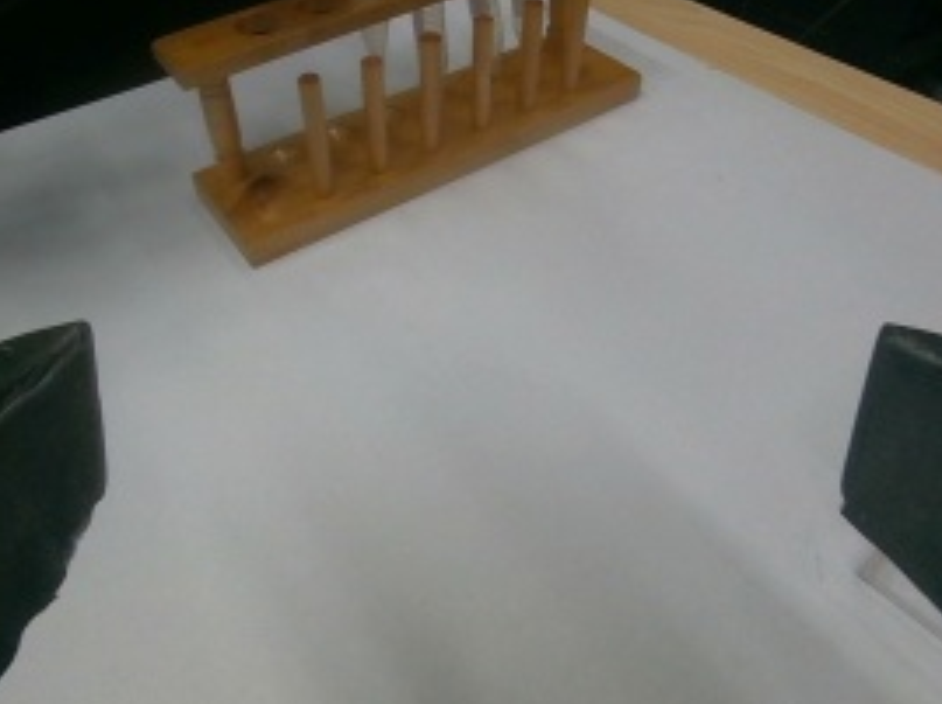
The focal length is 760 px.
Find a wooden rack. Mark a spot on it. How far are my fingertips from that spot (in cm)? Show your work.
Where the fingertips would meet: pixel (454, 351), depth ≈ 11.2 cm
Wooden rack: pixel (288, 190), depth ≈ 36.0 cm
Forward = object depth - fingertip depth = 36.0 - 11.2 = 24.8 cm
Right of the fingertips ≈ -5.9 cm
Down from the fingertips ≈ -6.1 cm
Total distance = √(forward² + right² + down²) = √(24.8² + (-5.9)² + (-6.1)²) = 26.2 cm
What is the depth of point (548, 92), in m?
0.405
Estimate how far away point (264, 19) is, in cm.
33.4
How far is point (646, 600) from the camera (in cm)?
22.9
